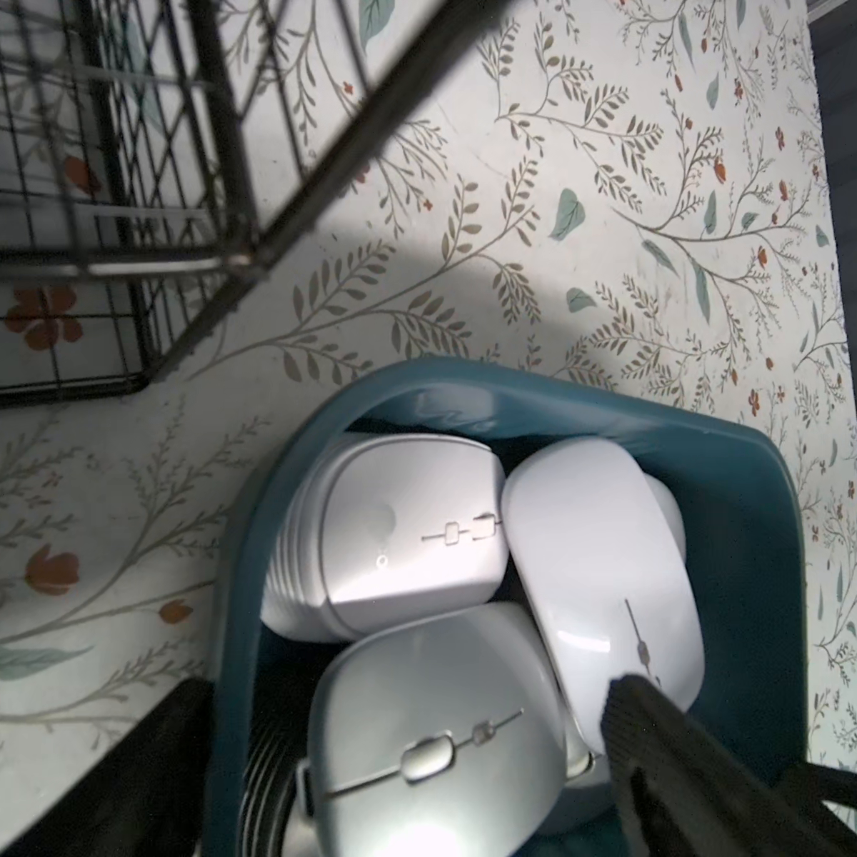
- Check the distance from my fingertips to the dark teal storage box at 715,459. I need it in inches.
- Approximately 6.1 inches.
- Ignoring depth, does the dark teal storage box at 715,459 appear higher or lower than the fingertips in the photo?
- The dark teal storage box at 715,459 is higher in the photo.
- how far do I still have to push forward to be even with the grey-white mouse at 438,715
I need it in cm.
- 0.9 centimetres along the approach axis.
